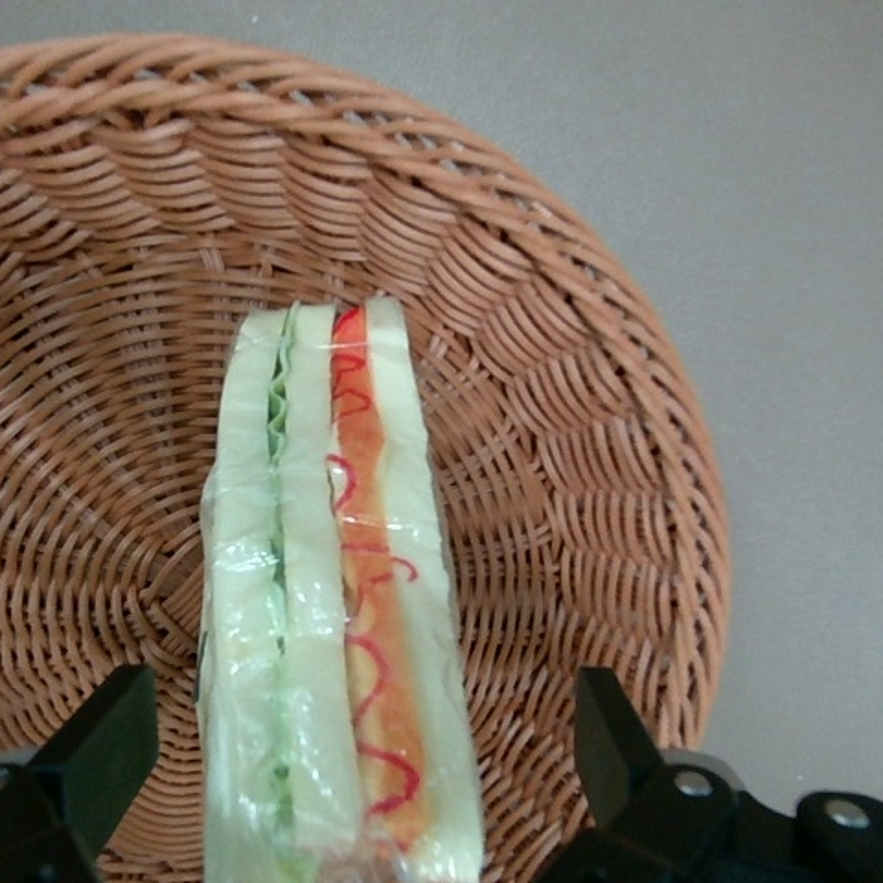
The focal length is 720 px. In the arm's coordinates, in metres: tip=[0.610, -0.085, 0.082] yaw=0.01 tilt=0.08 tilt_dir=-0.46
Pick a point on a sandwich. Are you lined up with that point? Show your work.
Sandwich: pixel (330, 624)
Going straight down, the gripper lands at: (371, 679)
Gap right in the image: about -0.008 m
Gap up in the image: about 0.022 m
Image right, in the arm's axes = (cos(yaw), sin(yaw)) = (cos(0.01), sin(0.01)) = (1.000, 0.010)
Image up, in the arm's axes = (-sin(yaw), cos(yaw)) = (-0.010, 1.000)
Move = gap right * image right + gap up * image up = -0.008 * (1.000, 0.010) + 0.022 * (-0.010, 1.000) = (-0.008, 0.022) m
Target = tip + move = (0.610, -0.085) + (-0.008, 0.022) = (0.602, -0.063) m
Distance to move = sqrt((-0.008)^2 + 0.022^2) = 0.023 m
Lined up (within 0.02 m)? 0.023 >= 0.02, so no
